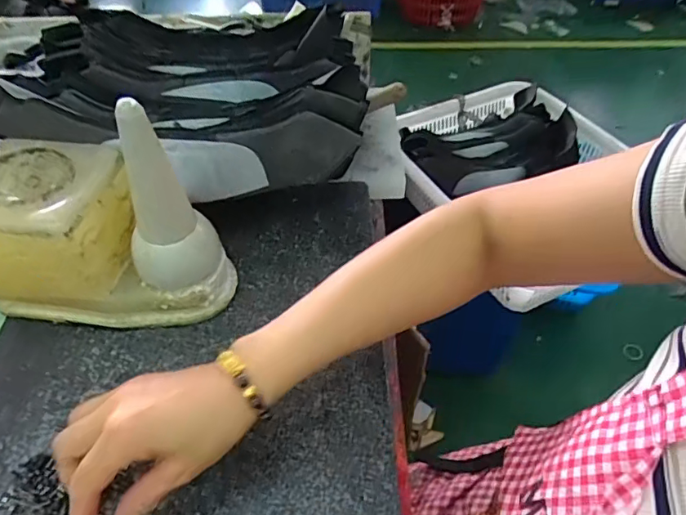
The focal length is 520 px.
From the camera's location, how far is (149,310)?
442 mm

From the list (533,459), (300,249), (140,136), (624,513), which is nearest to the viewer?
(624,513)

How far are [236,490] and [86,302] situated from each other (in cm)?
20.1

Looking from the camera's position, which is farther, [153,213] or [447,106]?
[447,106]

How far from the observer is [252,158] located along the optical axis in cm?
47.5

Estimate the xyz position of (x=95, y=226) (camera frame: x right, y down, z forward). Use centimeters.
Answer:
(-19.2, -2.4, 40.6)

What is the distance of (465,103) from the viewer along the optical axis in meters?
0.940

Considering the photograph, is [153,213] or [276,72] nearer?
[153,213]

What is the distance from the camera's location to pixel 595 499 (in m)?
0.252

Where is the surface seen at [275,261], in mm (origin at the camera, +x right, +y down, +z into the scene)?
(-65, 4, 506)

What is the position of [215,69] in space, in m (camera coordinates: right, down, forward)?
(-0.132, -0.194, 0.536)

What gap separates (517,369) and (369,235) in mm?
883

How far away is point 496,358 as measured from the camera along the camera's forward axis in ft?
4.123

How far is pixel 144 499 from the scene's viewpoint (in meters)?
0.318

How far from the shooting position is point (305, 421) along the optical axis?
39.9 cm

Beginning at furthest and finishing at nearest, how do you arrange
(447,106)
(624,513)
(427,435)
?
(427,435)
(447,106)
(624,513)

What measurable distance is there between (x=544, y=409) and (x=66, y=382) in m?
1.147

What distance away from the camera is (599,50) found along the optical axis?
1.806 meters

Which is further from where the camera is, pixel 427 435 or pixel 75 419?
pixel 427 435

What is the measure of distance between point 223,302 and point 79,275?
117mm

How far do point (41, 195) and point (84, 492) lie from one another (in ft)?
0.718

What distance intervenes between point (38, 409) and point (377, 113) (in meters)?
0.479

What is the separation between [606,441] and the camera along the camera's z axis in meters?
0.259
